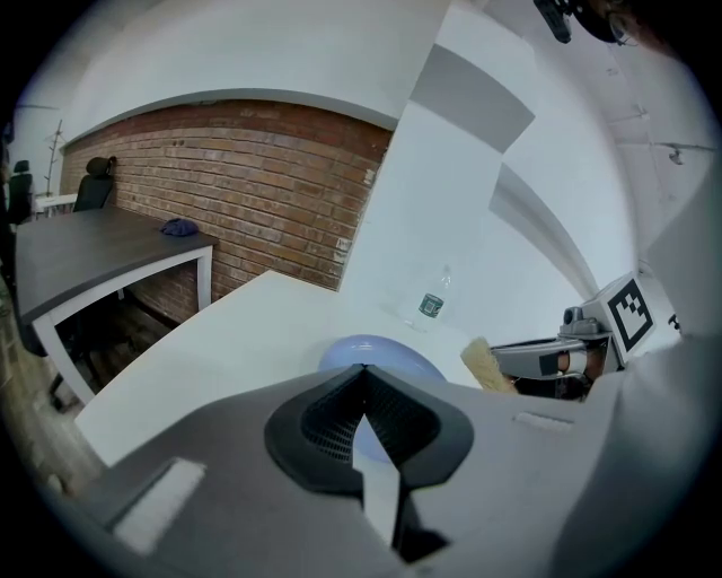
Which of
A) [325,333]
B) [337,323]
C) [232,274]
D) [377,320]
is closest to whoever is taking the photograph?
[325,333]

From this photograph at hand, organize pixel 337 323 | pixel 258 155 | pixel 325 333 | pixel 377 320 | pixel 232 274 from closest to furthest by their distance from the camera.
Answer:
pixel 325 333 → pixel 337 323 → pixel 377 320 → pixel 258 155 → pixel 232 274

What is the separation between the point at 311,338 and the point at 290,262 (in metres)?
0.51

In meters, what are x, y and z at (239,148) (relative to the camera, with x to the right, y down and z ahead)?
(-0.566, -0.625, 0.552)

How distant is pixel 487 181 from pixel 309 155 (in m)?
0.71

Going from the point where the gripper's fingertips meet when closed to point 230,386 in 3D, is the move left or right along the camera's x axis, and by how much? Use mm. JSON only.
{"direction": "left", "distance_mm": 189}

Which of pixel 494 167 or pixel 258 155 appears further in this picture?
pixel 258 155

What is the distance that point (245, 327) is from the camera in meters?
0.28

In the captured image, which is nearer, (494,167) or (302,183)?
(494,167)

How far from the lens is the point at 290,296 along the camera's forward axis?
0.46 metres

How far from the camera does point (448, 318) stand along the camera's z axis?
902 millimetres

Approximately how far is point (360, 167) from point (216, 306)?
0.70 metres

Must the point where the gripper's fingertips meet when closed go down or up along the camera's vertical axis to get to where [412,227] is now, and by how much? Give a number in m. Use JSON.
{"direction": "up", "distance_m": 0.242}

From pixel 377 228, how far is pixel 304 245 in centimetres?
36.3

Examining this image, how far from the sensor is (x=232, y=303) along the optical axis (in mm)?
322

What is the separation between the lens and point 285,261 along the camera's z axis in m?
0.74

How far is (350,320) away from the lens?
1.504ft

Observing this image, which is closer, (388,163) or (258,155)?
(388,163)

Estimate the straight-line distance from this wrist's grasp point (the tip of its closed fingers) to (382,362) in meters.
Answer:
0.25

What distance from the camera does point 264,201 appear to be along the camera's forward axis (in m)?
0.65

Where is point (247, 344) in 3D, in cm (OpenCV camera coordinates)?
(-19.8, 10.4, 25.1)

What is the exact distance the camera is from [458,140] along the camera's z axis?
437 mm

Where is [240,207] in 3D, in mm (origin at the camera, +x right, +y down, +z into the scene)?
(-561, -355, 645)

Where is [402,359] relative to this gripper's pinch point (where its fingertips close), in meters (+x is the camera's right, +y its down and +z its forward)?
(0.078, 0.112, 0.241)

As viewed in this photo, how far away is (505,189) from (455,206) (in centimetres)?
50.0

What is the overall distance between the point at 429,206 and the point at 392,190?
0.13m

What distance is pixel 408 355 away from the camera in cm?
35.7
